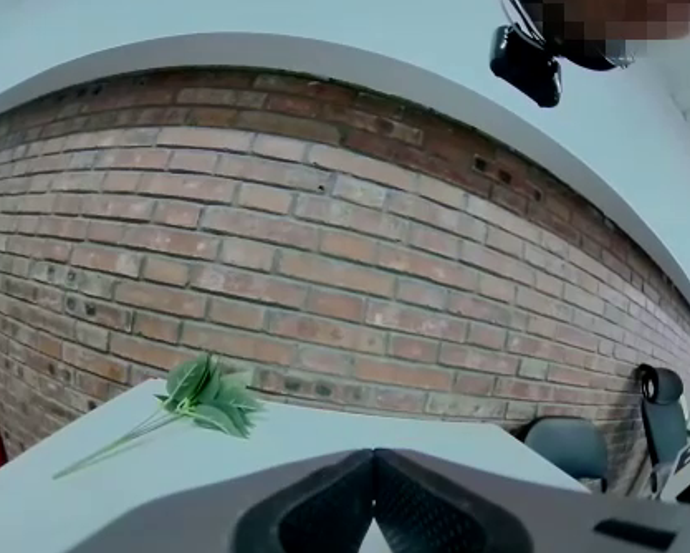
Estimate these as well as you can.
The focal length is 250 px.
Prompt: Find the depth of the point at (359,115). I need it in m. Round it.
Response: 0.53 m

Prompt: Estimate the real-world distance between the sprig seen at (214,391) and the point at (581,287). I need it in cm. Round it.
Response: 91 cm

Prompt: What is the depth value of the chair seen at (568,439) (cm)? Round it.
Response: 42 cm

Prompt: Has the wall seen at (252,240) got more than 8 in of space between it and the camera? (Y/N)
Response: Y

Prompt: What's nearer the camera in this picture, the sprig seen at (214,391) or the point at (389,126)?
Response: the sprig seen at (214,391)

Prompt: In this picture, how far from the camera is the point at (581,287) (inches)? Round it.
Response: 22 in

